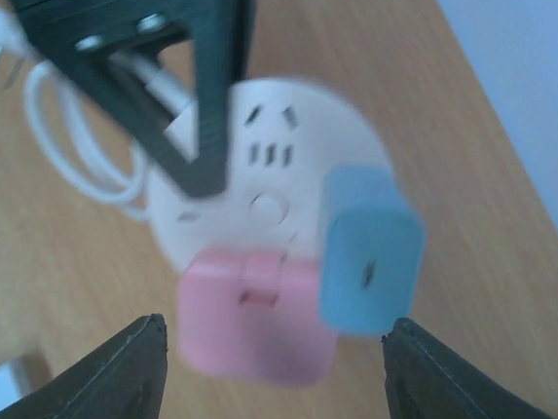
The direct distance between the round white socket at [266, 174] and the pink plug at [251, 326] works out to 5.7 cm.
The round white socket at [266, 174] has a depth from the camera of 14.2 cm.
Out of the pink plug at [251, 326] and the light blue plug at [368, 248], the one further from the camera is the pink plug.
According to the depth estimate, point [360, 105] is 42.0 cm from the camera.
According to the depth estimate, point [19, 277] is 27.2 cm from the camera.
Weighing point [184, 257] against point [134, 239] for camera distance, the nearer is point [184, 257].
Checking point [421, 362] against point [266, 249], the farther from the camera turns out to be point [266, 249].
